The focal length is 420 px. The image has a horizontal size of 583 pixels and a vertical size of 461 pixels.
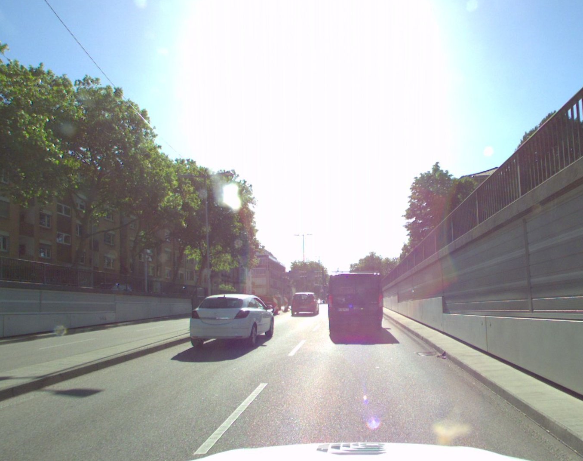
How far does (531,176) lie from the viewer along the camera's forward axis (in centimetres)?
638

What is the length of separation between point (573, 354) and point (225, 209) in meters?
51.2

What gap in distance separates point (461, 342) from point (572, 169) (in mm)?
6141

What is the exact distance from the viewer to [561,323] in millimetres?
4851

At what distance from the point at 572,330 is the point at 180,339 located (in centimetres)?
1023

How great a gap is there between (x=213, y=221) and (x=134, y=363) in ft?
141

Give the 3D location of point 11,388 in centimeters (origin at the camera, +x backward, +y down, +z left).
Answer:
(-634, 229, 397)

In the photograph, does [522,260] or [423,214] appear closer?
[522,260]

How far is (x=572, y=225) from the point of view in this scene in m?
4.81

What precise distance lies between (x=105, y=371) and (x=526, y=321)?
755cm

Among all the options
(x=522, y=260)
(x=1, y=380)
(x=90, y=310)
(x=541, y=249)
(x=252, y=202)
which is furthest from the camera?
(x=252, y=202)

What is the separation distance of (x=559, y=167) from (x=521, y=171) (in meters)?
1.37

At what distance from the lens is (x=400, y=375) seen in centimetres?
692

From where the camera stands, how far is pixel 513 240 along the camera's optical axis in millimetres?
6595

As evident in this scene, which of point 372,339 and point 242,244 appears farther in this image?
point 242,244

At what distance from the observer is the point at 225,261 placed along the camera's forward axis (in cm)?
6912

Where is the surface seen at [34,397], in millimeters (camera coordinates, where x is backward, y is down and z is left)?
(-6460, 2472, 3740)

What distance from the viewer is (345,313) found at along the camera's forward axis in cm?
1454

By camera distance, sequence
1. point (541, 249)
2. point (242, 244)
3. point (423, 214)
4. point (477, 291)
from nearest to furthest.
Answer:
point (541, 249)
point (477, 291)
point (423, 214)
point (242, 244)

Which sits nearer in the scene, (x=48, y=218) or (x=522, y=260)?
(x=522, y=260)

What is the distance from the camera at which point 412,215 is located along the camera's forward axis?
47870mm

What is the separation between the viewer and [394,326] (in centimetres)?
1653

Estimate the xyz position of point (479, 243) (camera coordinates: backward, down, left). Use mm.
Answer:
(-8381, 262, -3995)
